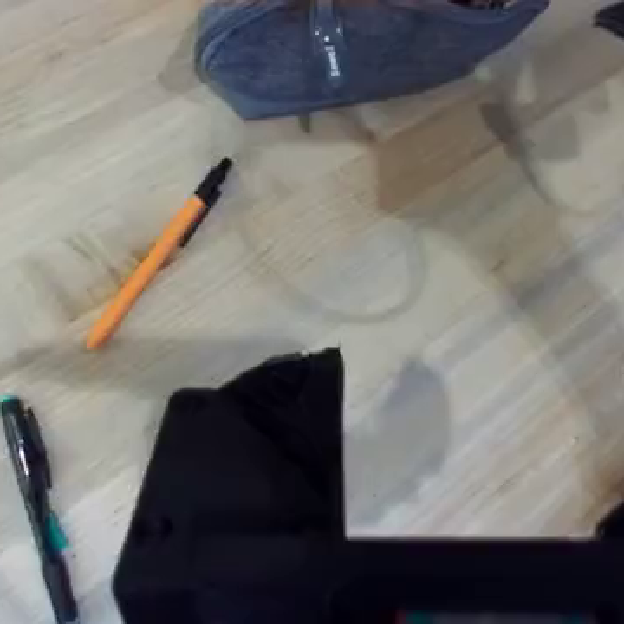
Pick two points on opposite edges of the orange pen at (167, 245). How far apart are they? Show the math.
Actual span ≈ 14.5 cm
Edge pixels: (92, 349), (229, 161)
Apparent span = sqrt((229 - 92)^2 + (349 - 161)^2) = 233 px
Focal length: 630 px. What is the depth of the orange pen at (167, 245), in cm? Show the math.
Depth = focal length * actual span / apparent span = 630 * 14.5 / 233 = 39.2 cm
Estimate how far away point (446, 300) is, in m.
0.447
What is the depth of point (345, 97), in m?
0.431
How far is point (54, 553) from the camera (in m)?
0.353
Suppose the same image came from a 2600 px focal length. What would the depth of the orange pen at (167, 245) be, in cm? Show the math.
Depth = focal length * actual span / apparent span = 2600 * 14.5 / 233 = 161.8 cm
